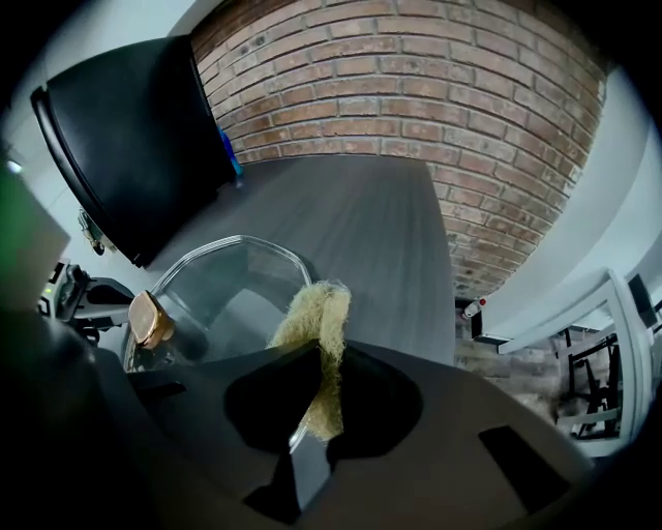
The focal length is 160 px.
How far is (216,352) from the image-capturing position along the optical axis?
124 mm

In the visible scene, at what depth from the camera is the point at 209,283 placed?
182mm

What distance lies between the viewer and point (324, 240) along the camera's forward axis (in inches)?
8.03

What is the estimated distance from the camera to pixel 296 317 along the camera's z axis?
119mm

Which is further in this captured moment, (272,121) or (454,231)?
(454,231)

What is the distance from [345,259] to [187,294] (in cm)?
22.6

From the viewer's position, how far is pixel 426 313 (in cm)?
12.7

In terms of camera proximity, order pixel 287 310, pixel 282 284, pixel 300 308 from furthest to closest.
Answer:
pixel 282 284 → pixel 287 310 → pixel 300 308

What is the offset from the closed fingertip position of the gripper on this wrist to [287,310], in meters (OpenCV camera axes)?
(-0.035, -0.005, 0.041)

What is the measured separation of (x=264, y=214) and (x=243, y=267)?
12.2cm

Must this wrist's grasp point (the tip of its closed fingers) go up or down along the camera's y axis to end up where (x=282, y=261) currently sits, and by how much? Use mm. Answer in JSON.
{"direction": "up", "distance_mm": 52}

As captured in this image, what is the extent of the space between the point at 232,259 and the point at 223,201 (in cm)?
25.9

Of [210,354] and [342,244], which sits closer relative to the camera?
[210,354]

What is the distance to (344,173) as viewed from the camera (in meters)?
0.35

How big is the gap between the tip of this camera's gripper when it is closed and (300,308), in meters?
0.03

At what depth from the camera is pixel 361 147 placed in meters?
0.42

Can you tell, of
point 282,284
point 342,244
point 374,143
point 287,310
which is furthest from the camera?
point 374,143

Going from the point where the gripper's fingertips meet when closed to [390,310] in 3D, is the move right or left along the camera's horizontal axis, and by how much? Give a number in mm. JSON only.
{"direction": "right", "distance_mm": 63}

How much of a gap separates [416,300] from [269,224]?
23.7cm

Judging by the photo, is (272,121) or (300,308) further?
(272,121)

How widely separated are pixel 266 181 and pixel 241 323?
38.4 cm

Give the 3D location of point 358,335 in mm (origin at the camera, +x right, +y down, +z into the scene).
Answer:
(25, 64, 124)

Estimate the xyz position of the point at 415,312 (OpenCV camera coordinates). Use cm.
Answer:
(7.9, 4.7, 13.0)

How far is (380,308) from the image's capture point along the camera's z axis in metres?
0.14

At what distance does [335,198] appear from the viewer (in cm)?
27.3

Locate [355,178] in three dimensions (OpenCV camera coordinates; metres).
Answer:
(0.057, -0.183, 0.321)

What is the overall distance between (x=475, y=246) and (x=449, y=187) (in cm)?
29.1
